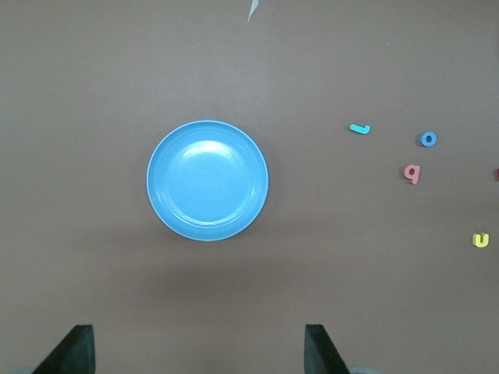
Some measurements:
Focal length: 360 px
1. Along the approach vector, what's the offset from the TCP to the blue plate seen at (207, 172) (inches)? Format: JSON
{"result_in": 17.3}
